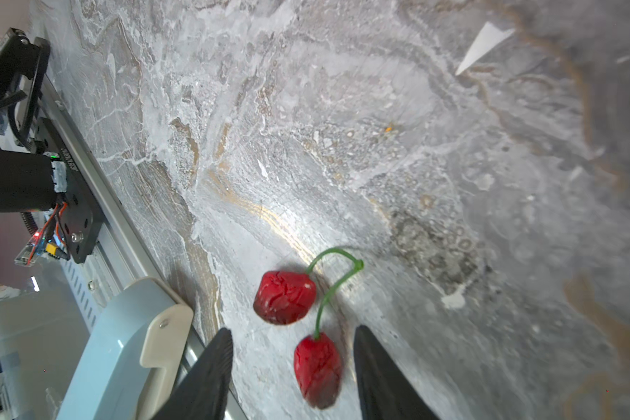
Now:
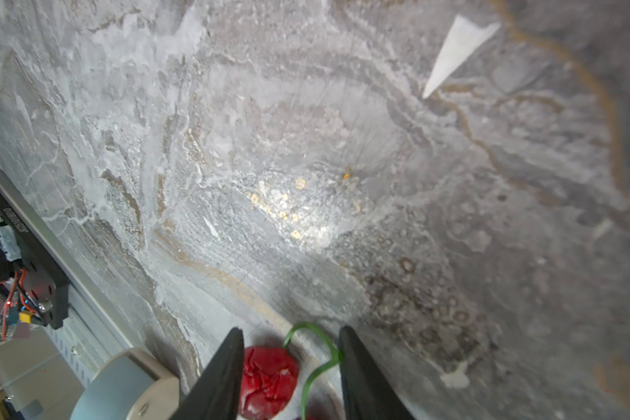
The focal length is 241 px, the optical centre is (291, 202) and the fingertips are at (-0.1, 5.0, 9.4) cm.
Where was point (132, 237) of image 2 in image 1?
[184, 177]
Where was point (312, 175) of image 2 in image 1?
[360, 127]
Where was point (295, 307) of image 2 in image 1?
[324, 238]
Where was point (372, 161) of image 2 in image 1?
[411, 118]
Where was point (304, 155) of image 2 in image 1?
[356, 112]
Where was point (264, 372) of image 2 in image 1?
[289, 283]
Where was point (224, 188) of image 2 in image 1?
[282, 136]
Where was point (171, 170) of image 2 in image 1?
[238, 120]
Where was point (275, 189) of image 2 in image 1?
[327, 138]
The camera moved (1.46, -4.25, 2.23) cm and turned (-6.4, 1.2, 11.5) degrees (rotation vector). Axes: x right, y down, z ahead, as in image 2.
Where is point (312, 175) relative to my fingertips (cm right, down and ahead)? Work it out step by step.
Same point in image 1: (360, 127)
Lens distortion: small
Corrected for the turn = (360, 127) rotated by (6.4, -1.2, -11.5) degrees = (338, 84)
Disparity in y = 84 - 175 = -91 px
Pixels from centre = 84 - 202 = -118 px
Depth = (focal length · move down - pixels from centre · move ahead) / disparity = (241 · (-4.25) - (-118) · 2.23) / (-91) = (-1024.25 - (-263.14)) / (-91) = -761.11 / (-91) = 8.4 cm
Right of the camera = (x - centre x) · depth / focal length = (312 - 291) · 8.4 / 241 = 0.7 cm
Down from the camera = (y - centre y) · depth / focal length = (175 - 202) · 8.4 / 241 = -0.9 cm
Offset = (right, down, depth) - fingertips = (0.7, -0.9, 8.4) - (-0.1, 5.0, 9.4) = (0.8, -5.9, -1.0) cm
Between the fingers? no
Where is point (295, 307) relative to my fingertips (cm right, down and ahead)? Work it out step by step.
Same point in image 1: (324, 238)
Lens distortion: small
Corrected for the turn = (324, 238) rotated by (6.4, -1.2, -11.5) degrees = (322, 204)
Disparity in y = 204 - 307 = -103 px
Pixels from centre = 204 - 202 = 2 px
Depth = (focal length · move down - pixels from centre · move ahead) / disparity = (241 · (-4.25) - 2 · 2.23) / (-103) = (-1024.25 - 4.46) / (-103) = -1028.71 / (-103) = 10.0 cm
Right of the camera ≈ 0.1 cm
Down from the camera ≈ 4.0 cm
Offset = (right, down, depth) - fingertips = (0.1, 4.0, 10.0) - (-0.1, 5.0, 9.4) = (0.2, -1.0, 0.6) cm
Between the fingers? maybe
